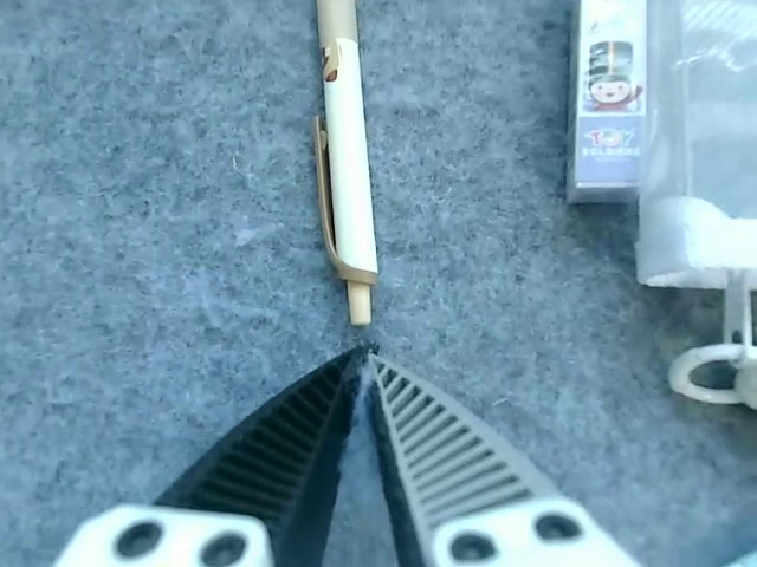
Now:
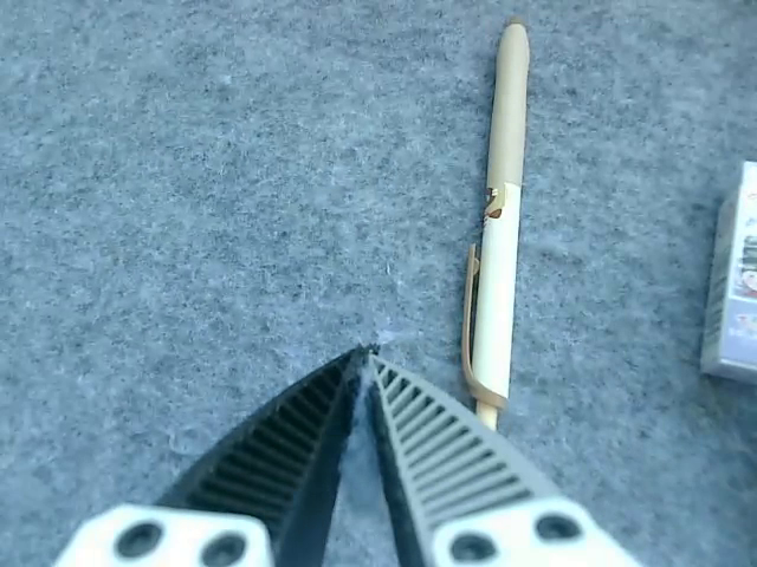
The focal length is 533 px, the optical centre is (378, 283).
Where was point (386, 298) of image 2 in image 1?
[239, 195]
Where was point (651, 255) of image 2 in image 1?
[505, 89]
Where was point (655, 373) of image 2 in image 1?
[524, 214]
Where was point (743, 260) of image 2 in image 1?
[590, 72]
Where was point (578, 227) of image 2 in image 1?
[428, 74]
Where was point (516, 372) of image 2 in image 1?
[386, 244]
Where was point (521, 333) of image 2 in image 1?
[384, 202]
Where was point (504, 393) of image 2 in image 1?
[373, 268]
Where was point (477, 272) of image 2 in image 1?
[325, 145]
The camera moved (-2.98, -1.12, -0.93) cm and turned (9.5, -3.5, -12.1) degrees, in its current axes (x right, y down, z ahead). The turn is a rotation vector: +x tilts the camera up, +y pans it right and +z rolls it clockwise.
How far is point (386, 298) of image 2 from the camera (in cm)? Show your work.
Same point in image 1: (239, 195)
Lens distortion: small
Without the rotation = (239, 195) rotated by (-9.5, 3.5, 12.1) degrees = (287, 261)
Shift in x = 287 - 386 = -99 px
Pixels from centre = 287 - 378 = -91 px
Depth = (focal length * move right - pixels from centre * move ahead) / shift = (533 * (-2.98) - (-91) * (-0.93)) / (-99) = (-1588.34 - 84.63) / (-99) = -1672.97 / (-99) = 16.9 cm
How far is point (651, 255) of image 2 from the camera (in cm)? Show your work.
Same point in image 1: (505, 89)
Lens distortion: small
Without the rotation = (505, 89) rotated by (-9.5, 3.5, 12.1) degrees = (562, 214)
Shift in x = 562 - 651 = -89 px
Pixels from centre = 562 - 378 = 184 px
Depth = (focal length * move right - pixels from centre * move ahead) / shift = (533 * (-2.98) - 184 * (-0.93)) / (-89) = (-1588.34 - (-171.12)) / (-89) = -1417.22 / (-89) = 15.9 cm
